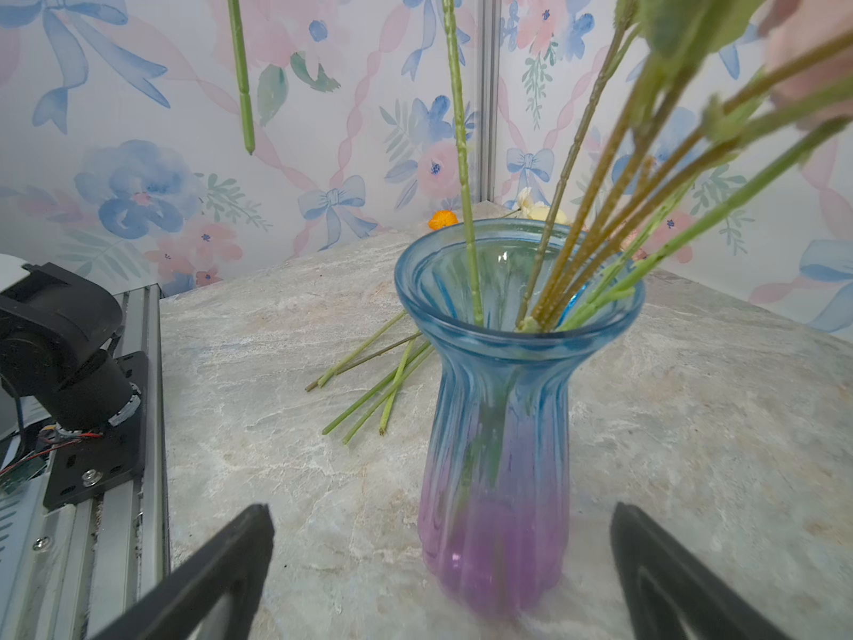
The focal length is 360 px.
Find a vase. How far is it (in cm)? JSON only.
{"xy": [485, 403], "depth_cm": 15.9}
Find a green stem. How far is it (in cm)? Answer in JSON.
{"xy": [325, 381], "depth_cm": 42.1}
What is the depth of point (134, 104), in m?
0.52
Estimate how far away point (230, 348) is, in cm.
48.1
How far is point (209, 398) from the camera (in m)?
0.41
